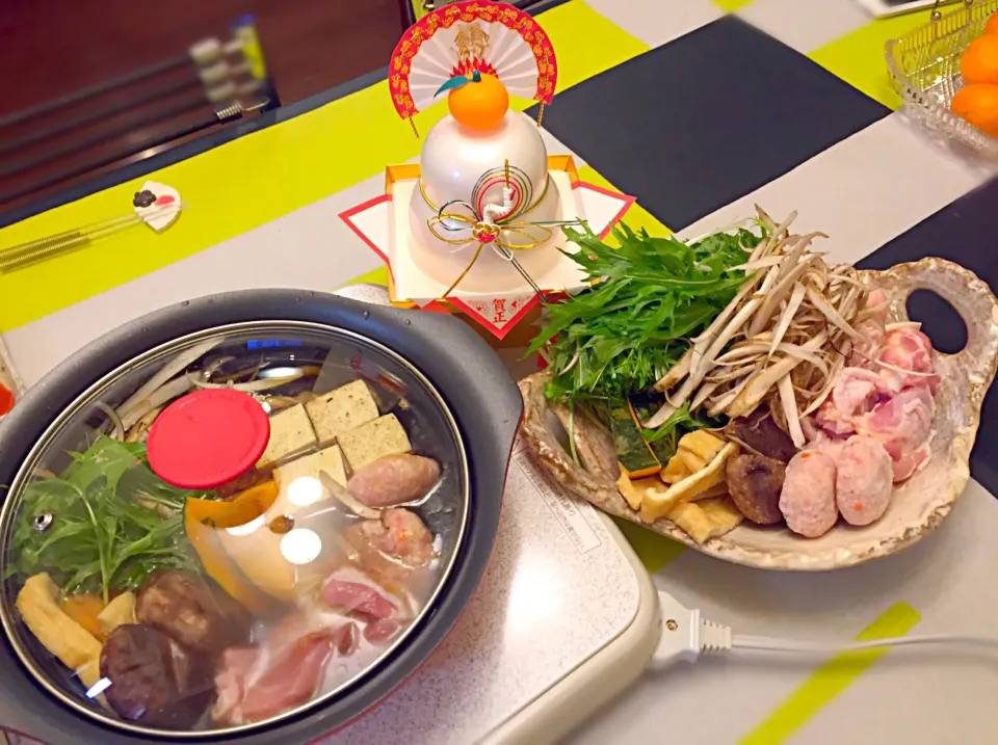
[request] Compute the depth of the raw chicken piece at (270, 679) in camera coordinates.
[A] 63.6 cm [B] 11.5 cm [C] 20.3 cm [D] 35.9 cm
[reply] [A] 63.6 cm
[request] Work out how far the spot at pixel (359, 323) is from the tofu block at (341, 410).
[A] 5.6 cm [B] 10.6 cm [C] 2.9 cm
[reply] [A] 5.6 cm
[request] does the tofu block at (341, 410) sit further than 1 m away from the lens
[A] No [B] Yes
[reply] [A] No
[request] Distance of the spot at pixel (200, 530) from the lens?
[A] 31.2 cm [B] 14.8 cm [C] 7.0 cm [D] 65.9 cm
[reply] [D] 65.9 cm
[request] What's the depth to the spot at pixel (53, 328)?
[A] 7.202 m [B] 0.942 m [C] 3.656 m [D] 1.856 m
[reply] [B] 0.942 m
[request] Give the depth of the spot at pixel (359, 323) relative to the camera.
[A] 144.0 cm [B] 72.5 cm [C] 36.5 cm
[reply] [B] 72.5 cm
